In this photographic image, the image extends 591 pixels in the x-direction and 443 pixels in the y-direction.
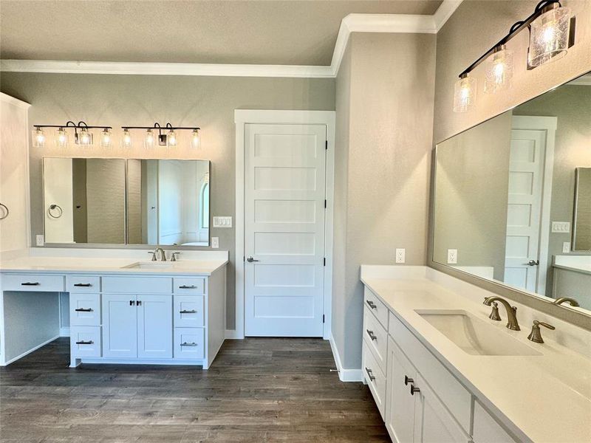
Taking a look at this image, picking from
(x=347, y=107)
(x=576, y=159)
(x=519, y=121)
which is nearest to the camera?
(x=576, y=159)

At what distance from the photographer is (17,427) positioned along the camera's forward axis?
1.74 metres

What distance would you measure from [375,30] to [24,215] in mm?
3768

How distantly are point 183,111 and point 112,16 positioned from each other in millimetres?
889

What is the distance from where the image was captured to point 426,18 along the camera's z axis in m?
2.10

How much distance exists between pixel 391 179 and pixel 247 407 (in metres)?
1.99

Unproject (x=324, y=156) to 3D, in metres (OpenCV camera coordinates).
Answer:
(0.31, -0.68, 2.90)

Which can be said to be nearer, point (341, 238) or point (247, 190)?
point (341, 238)

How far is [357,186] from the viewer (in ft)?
7.12

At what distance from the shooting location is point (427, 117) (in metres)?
2.17

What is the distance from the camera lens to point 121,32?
7.68 ft

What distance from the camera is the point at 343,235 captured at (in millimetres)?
2309

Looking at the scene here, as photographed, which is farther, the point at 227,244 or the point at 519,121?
the point at 227,244

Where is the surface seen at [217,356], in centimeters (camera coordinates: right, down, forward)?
(-73, 127, 260)

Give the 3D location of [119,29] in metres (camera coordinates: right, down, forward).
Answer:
(-1.47, -1.60, 2.31)

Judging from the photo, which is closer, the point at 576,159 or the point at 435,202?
the point at 576,159

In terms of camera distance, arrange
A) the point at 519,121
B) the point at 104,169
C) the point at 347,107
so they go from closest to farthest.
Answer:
the point at 519,121 < the point at 347,107 < the point at 104,169

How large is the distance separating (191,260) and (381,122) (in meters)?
2.24

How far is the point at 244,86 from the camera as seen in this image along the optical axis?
287cm

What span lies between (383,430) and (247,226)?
204cm

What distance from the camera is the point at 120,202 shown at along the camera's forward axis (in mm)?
2873

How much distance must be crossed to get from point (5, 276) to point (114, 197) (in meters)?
1.06

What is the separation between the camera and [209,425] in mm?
1774
